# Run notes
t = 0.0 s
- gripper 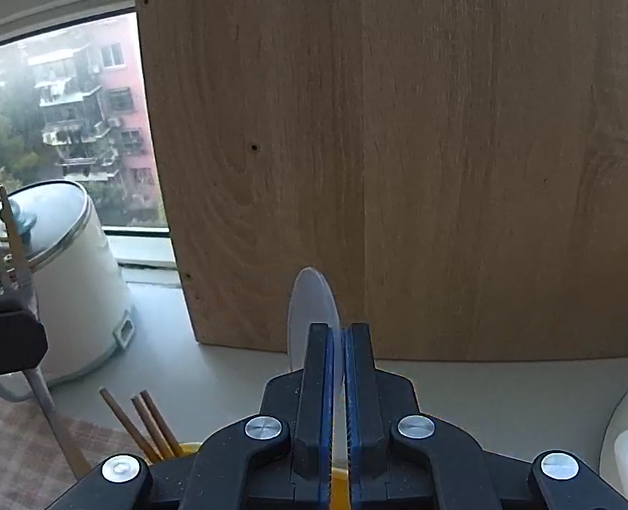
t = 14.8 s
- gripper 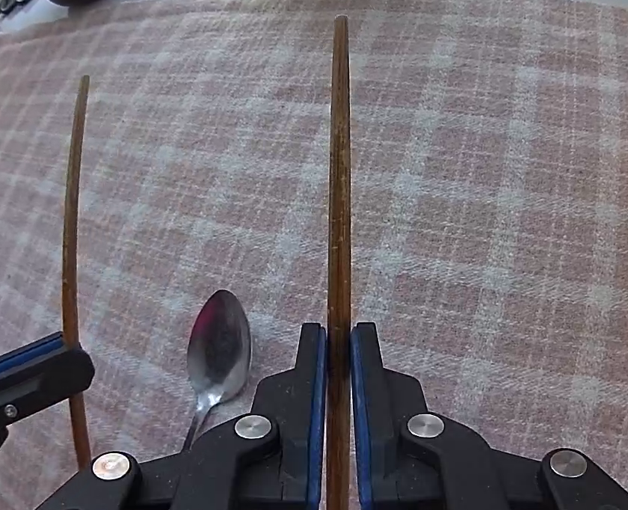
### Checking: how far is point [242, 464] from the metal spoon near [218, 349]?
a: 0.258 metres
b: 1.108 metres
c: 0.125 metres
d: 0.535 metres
c

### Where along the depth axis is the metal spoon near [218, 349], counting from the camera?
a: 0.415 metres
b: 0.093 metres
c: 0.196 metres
c

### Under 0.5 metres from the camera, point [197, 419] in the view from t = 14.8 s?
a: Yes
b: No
a

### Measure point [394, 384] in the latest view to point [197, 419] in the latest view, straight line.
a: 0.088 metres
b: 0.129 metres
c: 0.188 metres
b

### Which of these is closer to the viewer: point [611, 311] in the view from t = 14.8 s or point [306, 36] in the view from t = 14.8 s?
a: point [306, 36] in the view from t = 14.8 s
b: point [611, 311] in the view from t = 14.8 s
b

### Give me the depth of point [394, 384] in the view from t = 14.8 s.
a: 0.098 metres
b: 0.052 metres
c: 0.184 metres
a

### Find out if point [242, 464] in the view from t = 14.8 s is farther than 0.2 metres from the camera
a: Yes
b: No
b

